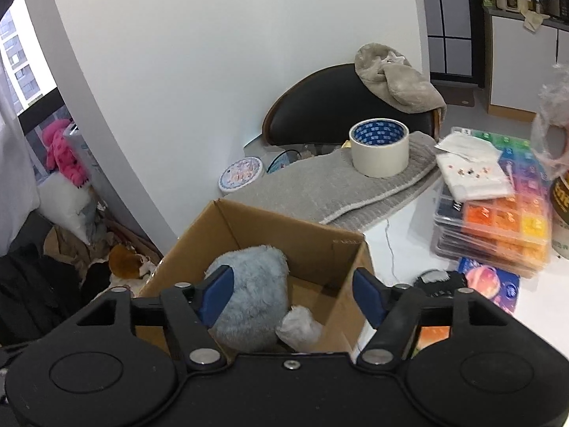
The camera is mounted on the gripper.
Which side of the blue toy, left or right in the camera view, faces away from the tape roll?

left

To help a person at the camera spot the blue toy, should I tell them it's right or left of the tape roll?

left

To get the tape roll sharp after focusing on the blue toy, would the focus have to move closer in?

no

